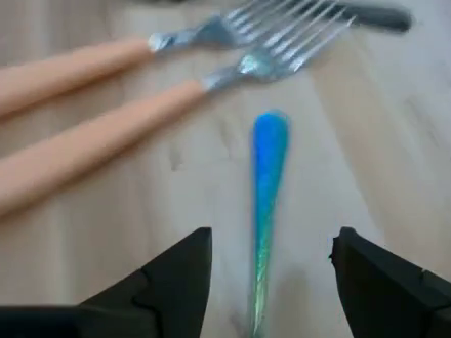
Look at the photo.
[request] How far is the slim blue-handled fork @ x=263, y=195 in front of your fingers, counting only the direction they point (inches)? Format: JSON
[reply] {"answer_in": 1.8}
